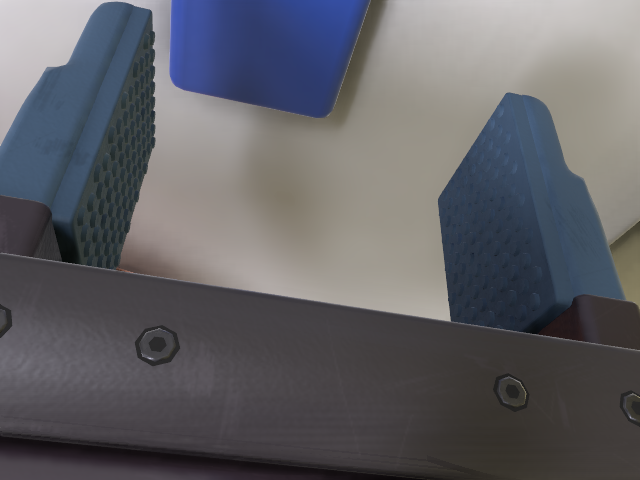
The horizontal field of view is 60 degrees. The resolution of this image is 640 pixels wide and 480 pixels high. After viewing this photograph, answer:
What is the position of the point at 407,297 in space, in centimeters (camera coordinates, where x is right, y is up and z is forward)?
(4.4, -2.9, 28.1)

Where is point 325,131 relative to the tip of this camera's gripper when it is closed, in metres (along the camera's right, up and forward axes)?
(0.002, 0.010, 0.063)

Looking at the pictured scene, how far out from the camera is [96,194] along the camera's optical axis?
88 millimetres

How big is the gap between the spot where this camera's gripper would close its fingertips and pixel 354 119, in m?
0.061

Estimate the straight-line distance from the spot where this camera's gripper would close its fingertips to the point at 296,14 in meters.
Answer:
0.032

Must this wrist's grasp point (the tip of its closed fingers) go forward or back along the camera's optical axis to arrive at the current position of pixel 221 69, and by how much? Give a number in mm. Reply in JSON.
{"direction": "forward", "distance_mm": 27}

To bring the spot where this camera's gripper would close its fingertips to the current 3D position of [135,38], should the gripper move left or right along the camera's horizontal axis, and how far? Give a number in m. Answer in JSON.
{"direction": "left", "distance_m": 0.033}

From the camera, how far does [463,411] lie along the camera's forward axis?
0.218 feet

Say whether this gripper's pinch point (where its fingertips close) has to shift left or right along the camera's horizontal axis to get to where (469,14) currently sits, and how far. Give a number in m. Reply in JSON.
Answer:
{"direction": "right", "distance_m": 0.042}

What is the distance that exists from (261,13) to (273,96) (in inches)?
1.04

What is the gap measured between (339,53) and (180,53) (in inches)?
1.71

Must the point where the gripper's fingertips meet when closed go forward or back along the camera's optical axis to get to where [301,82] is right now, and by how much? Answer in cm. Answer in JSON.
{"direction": "forward", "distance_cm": 3.0}

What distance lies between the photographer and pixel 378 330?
7.0 centimetres

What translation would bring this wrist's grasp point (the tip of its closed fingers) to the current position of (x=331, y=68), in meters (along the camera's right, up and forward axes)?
(0.004, 0.020, 0.025)

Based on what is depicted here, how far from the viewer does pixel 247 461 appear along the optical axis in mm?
61

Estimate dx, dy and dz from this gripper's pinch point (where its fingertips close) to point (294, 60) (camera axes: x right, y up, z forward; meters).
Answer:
(-0.007, 0.021, 0.024)

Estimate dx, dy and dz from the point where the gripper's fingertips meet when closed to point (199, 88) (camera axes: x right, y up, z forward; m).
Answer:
(-0.035, 0.016, 0.033)

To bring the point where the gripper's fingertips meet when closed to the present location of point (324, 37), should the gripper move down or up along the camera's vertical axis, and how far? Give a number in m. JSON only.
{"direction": "up", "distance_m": 0.025}

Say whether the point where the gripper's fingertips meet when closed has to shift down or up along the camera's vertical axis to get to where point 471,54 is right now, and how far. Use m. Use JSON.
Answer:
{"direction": "up", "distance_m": 0.027}
